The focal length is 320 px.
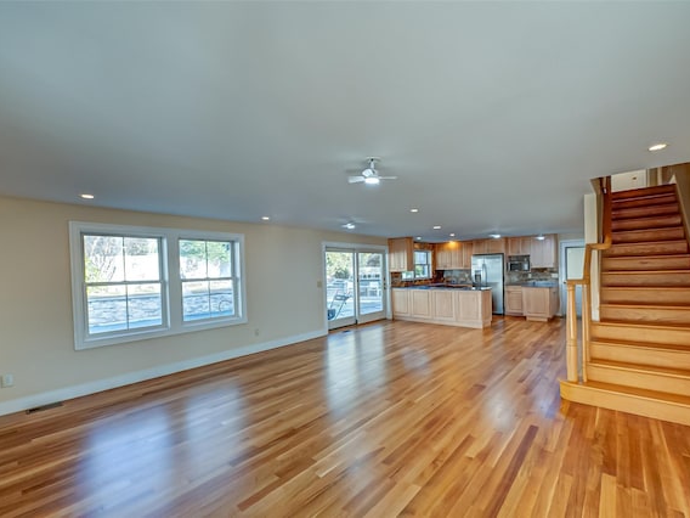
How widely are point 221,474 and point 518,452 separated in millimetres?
2187

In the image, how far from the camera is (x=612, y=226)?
4.76 metres

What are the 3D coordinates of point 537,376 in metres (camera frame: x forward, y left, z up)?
(4.01, -2.44, -1.48)

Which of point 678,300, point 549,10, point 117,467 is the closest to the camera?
point 549,10

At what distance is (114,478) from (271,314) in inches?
145

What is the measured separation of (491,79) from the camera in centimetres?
142

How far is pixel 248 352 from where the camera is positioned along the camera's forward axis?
5484mm

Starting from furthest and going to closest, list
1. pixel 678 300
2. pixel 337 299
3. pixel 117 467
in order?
pixel 337 299 > pixel 678 300 > pixel 117 467

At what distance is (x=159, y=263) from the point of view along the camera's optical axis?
4.65 metres

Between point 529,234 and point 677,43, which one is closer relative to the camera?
point 677,43

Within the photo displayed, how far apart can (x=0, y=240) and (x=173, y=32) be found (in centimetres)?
385

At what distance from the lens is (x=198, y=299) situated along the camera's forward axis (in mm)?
5029

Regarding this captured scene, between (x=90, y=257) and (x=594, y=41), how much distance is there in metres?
5.10

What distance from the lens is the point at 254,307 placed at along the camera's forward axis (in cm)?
562

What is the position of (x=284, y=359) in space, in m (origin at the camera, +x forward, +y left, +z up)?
(5.08, 0.96, -1.60)

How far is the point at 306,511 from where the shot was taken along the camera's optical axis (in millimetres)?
1883

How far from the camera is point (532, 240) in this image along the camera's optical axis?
8440 millimetres

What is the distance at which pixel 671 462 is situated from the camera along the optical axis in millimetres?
2229

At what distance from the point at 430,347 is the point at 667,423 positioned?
3154mm

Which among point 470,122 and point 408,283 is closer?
point 470,122

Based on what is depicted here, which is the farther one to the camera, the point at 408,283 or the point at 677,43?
the point at 408,283

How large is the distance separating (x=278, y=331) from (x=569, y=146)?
5160 mm

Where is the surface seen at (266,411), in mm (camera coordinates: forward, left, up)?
(3216, 791, -1542)
